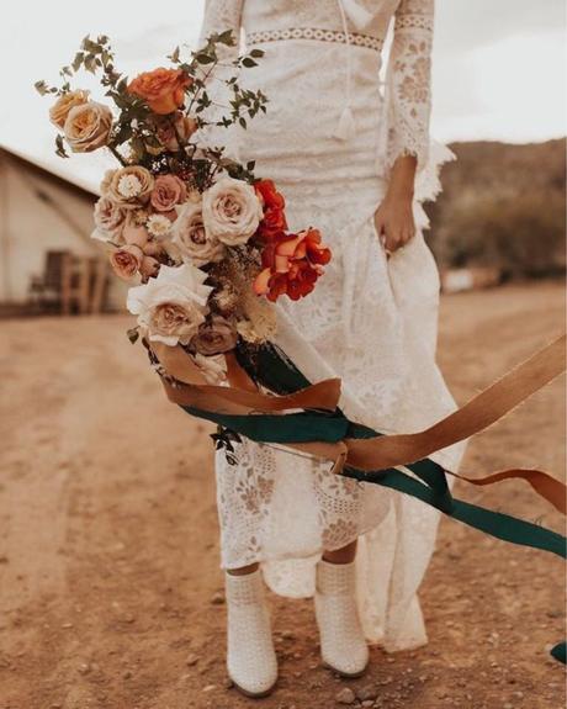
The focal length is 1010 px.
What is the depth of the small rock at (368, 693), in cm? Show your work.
Opposite edges: (356, 693), (378, 693)
True size ≈ 6.1 cm
Size in pixels = 378 - 356 = 22 px
Depth = focal length × true size / size in pixels = 1010 × 6.1 / 22 = 280.0 cm
